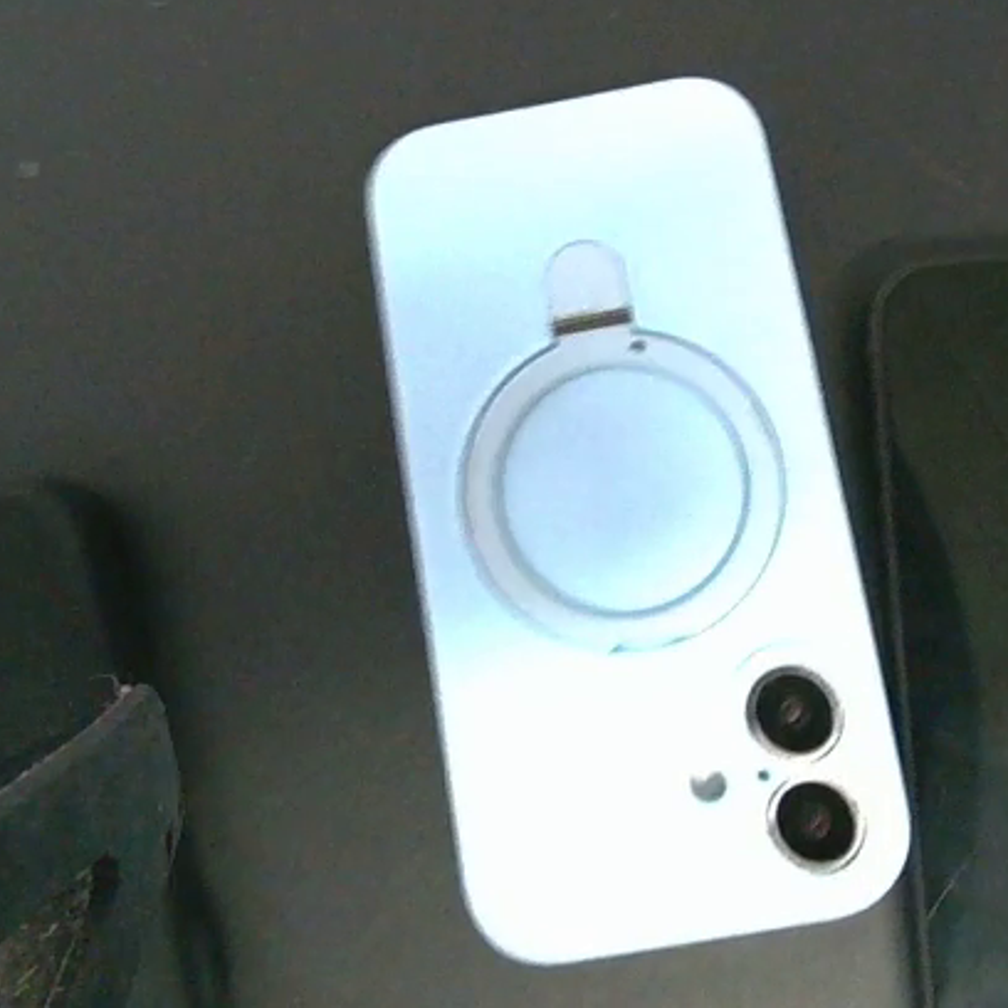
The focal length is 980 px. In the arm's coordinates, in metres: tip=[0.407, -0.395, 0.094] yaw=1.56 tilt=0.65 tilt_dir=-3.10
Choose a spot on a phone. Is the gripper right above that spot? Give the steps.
Phone: pixel (668, 735)
Spot straight below the gripper: (620, 700)
Gap right in the image: about 0.008 m
Gap up in the image: about -0.006 m
Image right, in the arm's axes = (cos(yaw), sin(yaw)) = (cos(1.56), sin(1.56)) = (0.011, 1.000)
Image up, in the arm's axes = (-sin(yaw), cos(yaw)) = (-1.000, 0.011)
Move = gap right * image right + gap up * image up = 0.008 * (0.011, 1.000) + (-0.006) * (-1.000, 0.011) = (0.006, 0.008) m
Target = tip + move = (0.407, -0.395) + (0.006, 0.008) = (0.413, -0.387) m
Length of the move = sqrt(0.006^2 + 0.008^2) = 0.010 m
Lined up (within 0.02 m)? 0.010 < 0.02, so yes
